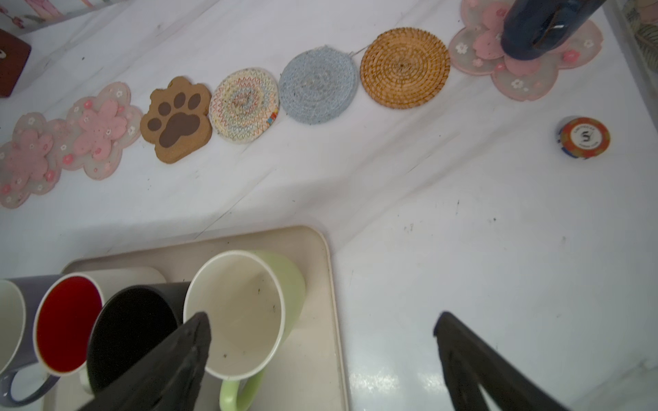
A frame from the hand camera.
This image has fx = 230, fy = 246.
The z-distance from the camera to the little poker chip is 233 mm.
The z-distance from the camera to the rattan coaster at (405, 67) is 288 mm.
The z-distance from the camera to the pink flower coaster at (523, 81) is 262 mm.
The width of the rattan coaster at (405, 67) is 108 mm.
